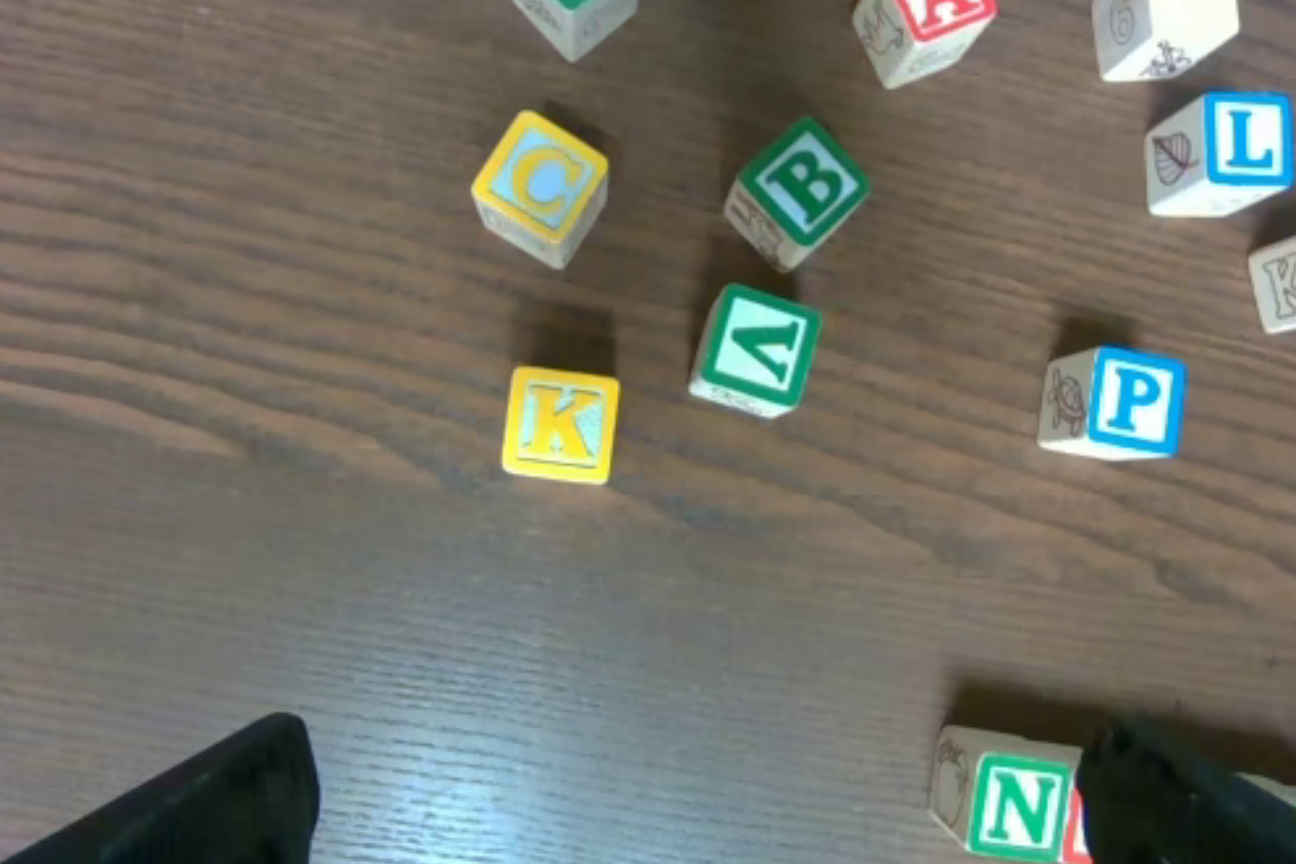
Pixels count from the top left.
Q: Would the yellow-topped cube @ column 561, row 414 make it through a 1cm-wide passage?
A: no
Q: The wooden cube @ column 1224, row 147 to the block @ column 805, row 187, how far? Measure in cm.
A: 13.8
Q: Grasp planning: width of the block @ column 805, row 187? Measure in cm.
A: 3.9
